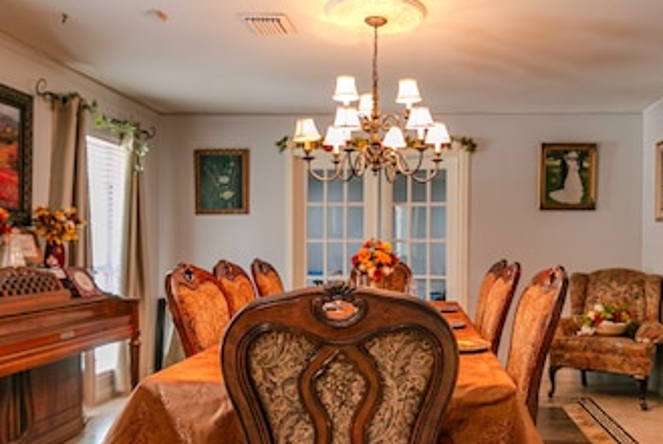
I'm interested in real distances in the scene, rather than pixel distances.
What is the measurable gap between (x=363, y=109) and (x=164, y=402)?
1969 mm

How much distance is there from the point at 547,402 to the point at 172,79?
3787 millimetres

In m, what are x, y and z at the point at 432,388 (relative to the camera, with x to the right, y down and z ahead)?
(0.24, 0.39, 1.29)

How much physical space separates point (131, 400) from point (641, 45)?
3.36 m

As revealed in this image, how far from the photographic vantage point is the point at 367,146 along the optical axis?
3.08m

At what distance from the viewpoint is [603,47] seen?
3.42 metres

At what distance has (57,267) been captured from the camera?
3.74 metres

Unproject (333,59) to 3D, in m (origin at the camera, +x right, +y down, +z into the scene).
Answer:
(0.04, -1.06, 3.86)

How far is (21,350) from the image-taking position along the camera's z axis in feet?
9.18

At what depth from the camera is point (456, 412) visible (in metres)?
1.72

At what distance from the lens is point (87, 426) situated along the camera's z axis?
155 inches

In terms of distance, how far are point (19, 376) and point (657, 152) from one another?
16.3ft

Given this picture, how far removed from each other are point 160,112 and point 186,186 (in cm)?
72

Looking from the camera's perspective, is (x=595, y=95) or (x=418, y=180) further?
(x=418, y=180)

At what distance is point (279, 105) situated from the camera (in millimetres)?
5291

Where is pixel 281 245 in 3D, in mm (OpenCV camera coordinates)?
(-446, 236, 5579)

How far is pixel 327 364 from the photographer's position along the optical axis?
51.5 inches

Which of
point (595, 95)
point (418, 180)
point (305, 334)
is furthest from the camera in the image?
point (418, 180)

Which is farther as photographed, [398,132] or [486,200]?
[486,200]

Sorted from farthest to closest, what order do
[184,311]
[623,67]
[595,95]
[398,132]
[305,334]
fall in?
[595,95] → [623,67] → [398,132] → [184,311] → [305,334]

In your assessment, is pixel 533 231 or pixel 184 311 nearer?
pixel 184 311

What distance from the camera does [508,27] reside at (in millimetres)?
3178

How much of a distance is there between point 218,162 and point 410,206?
6.16 feet
